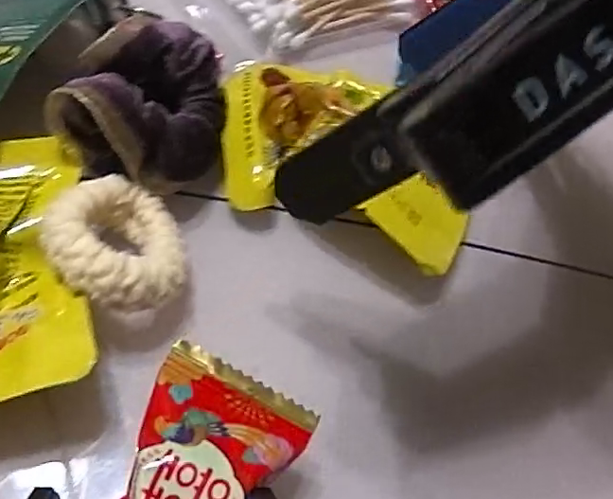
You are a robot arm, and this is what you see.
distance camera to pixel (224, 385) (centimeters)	16
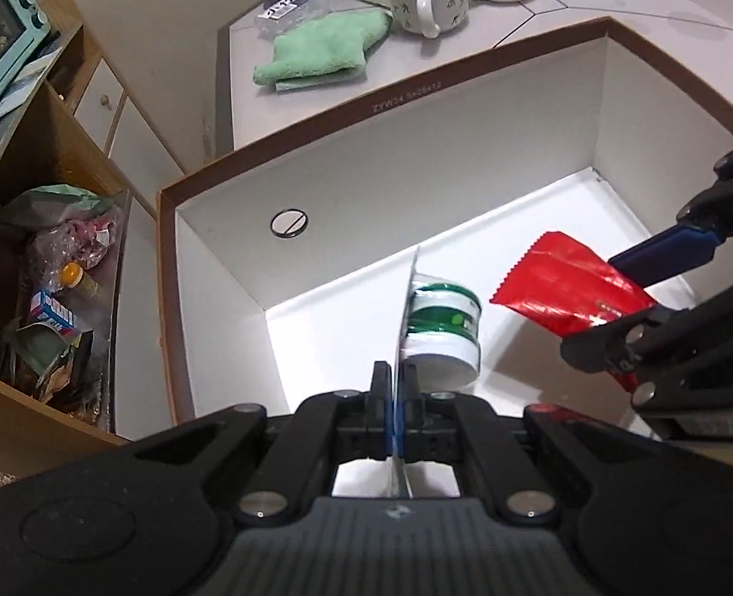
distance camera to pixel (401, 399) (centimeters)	12
